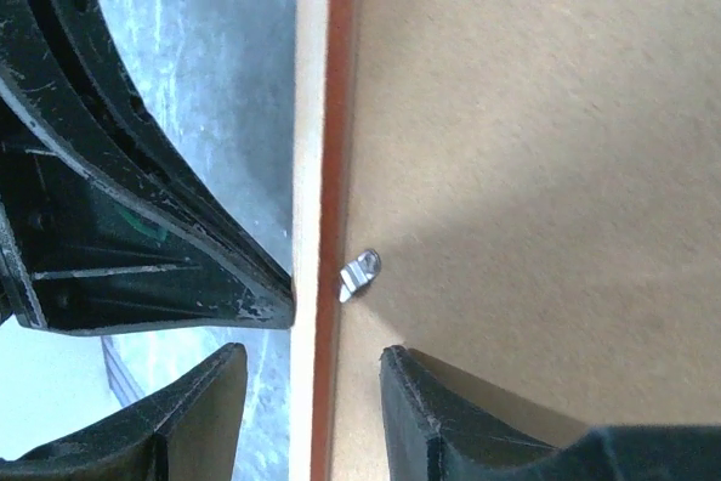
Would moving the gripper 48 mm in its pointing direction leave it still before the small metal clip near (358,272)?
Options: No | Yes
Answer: No
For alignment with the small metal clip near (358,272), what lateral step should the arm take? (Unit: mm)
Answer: 13 mm to the right
